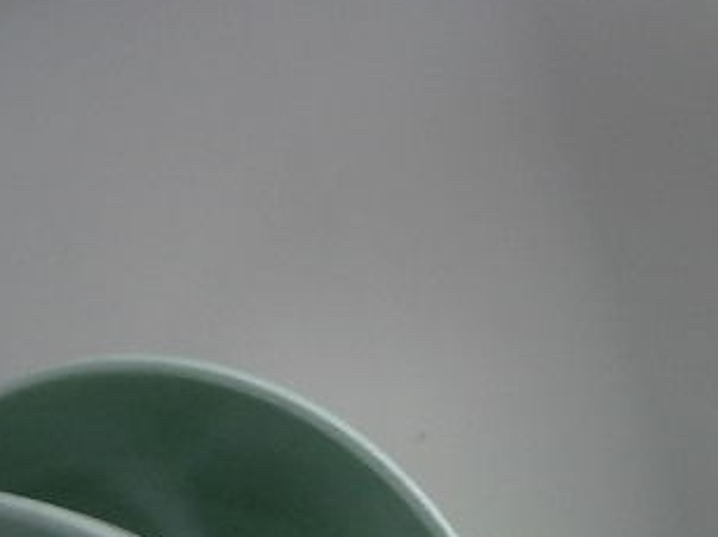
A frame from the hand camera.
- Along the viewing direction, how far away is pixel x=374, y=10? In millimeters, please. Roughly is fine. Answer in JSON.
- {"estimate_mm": 238}
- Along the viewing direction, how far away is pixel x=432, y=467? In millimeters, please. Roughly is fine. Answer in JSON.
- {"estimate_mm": 227}
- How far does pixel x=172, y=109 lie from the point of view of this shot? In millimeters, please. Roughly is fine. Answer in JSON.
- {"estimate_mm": 246}
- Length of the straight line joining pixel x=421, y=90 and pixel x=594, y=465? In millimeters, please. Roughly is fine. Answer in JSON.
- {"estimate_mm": 86}
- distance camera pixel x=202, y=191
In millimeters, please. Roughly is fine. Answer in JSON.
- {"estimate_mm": 243}
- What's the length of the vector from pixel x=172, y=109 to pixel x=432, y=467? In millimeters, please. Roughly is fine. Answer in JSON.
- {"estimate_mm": 98}
